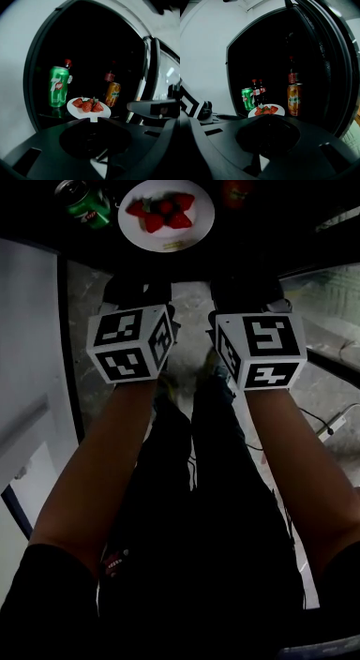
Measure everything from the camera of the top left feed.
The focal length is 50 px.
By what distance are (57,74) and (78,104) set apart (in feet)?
0.338

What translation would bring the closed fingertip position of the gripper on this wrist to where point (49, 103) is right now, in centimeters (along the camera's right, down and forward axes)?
(-13.2, -1.5, 2.3)

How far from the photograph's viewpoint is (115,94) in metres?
0.209

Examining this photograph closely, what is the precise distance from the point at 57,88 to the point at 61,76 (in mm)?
33

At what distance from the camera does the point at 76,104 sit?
16.4 centimetres

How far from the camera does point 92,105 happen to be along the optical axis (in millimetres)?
159

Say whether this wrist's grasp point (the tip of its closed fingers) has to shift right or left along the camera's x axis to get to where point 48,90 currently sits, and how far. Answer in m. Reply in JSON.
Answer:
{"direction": "left", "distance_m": 0.125}

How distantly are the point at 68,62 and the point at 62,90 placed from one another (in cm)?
12.0

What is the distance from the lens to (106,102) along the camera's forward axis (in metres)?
0.235

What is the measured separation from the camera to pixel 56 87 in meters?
0.125

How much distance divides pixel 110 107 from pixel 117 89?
9.1 cm

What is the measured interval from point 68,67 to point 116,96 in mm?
238

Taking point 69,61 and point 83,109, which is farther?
point 69,61

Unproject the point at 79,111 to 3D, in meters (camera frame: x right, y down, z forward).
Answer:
(-0.029, 0.063, 0.146)

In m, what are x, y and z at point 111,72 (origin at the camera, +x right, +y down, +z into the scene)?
(0.116, -0.095, 0.261)

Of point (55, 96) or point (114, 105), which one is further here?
point (114, 105)

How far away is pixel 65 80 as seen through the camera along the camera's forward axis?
13.7 cm

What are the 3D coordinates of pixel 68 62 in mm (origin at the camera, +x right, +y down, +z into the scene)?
(-85, -109, 190)

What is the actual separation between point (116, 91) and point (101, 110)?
0.349 ft

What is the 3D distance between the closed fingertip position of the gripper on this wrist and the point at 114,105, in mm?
151

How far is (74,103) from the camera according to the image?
0.543ft

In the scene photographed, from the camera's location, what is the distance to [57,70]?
0.119 metres

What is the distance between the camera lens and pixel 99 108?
158mm

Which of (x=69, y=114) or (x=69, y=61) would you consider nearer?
(x=69, y=114)
